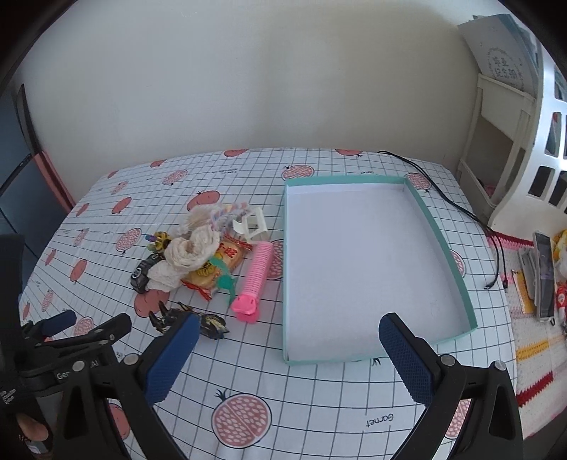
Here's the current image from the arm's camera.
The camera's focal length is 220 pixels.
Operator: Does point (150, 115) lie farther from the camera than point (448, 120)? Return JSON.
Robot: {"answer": true}
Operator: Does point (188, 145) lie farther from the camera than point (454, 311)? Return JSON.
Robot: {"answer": true}
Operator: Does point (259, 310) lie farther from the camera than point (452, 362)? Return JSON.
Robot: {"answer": true}
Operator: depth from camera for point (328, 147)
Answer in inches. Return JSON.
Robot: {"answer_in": 22.2}
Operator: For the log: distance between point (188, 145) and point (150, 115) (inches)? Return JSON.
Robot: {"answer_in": 7.9}
